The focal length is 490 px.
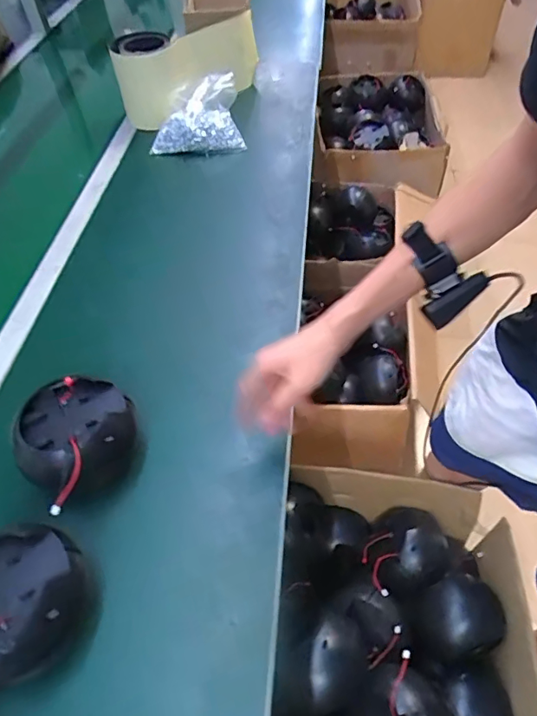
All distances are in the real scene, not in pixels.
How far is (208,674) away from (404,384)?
0.795 metres

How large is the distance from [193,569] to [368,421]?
0.647 m

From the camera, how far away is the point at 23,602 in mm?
445

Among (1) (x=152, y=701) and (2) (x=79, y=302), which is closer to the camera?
(1) (x=152, y=701)

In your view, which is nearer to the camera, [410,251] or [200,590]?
[410,251]

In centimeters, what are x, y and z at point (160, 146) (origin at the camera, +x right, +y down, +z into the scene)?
(-22.0, -43.6, 100.1)

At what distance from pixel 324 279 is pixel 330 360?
2.656 ft

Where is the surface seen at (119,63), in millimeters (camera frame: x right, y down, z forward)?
(-289, -573, 944)

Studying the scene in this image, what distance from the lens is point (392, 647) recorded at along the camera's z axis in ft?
2.260

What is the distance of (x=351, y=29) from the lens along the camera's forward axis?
159.2 centimetres

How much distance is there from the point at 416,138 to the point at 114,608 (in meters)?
1.444

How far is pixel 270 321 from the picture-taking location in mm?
762

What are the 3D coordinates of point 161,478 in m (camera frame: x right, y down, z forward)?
(-0.125, 0.142, 0.597)

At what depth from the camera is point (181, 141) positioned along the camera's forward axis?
0.994 m

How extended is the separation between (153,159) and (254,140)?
0.215 meters

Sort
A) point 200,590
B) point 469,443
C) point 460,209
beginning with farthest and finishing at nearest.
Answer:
point 469,443, point 200,590, point 460,209

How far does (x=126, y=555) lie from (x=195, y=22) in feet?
4.385

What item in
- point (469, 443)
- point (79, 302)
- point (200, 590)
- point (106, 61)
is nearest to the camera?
point (200, 590)

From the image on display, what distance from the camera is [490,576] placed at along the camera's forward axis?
31.16 inches

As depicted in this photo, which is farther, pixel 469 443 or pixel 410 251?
pixel 469 443

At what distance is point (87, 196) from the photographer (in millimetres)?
939

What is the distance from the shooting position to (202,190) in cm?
97.3

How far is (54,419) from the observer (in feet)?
1.812
